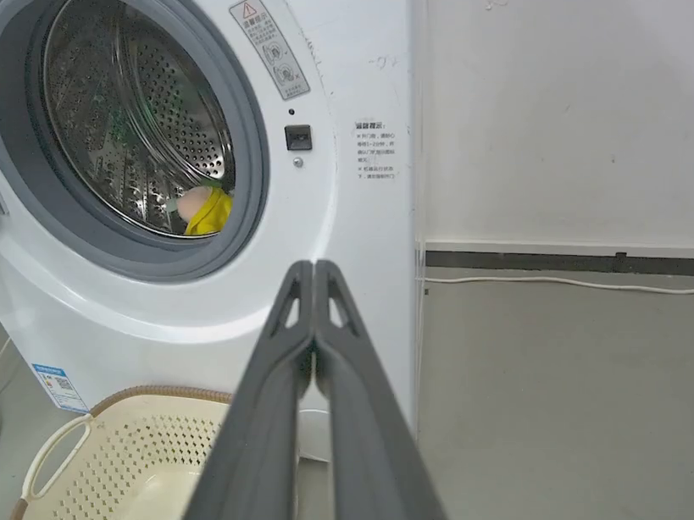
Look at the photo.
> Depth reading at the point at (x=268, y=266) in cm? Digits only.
43.3
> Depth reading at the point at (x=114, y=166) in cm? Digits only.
55.6
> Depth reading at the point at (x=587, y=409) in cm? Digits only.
66.6
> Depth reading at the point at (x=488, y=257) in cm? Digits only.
96.1
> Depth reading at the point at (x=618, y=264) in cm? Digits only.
90.1
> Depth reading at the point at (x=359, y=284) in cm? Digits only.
39.8
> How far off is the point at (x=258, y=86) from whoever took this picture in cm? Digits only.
33.5
